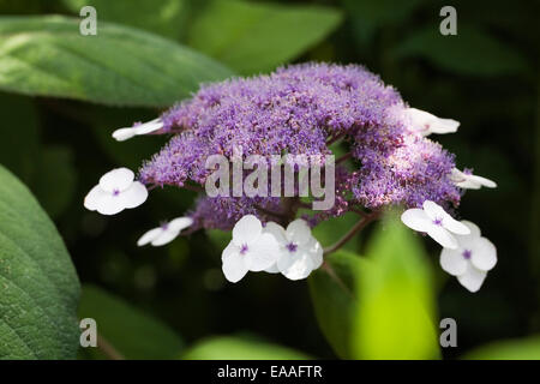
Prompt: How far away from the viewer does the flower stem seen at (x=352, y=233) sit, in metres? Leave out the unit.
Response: 0.438

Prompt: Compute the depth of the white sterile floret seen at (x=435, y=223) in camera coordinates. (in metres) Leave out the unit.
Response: 0.384

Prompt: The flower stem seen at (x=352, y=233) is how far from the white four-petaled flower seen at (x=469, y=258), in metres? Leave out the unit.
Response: 0.050

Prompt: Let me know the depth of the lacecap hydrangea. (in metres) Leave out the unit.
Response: 0.403

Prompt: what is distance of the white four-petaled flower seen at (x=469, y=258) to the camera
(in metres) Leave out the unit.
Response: 0.419

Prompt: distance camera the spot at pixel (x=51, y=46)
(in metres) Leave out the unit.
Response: 0.542

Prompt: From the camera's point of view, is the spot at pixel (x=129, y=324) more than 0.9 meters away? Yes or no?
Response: no

